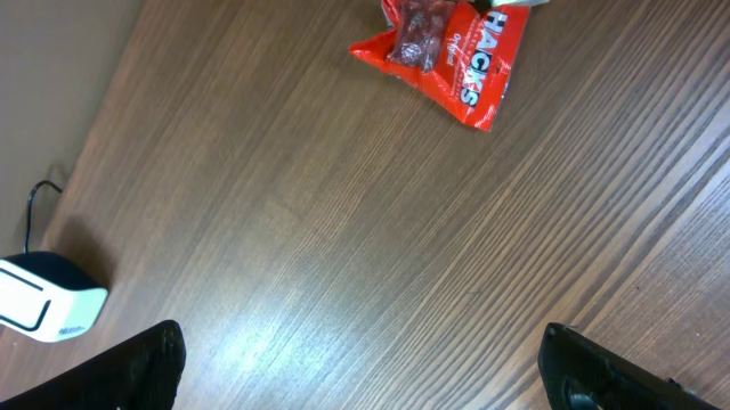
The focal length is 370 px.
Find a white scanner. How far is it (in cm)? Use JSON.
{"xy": [51, 296], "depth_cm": 47.4}
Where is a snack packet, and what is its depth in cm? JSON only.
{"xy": [447, 49], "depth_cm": 35.0}
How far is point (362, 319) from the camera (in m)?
0.430
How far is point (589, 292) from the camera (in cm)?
36.6
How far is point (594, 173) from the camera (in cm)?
35.8
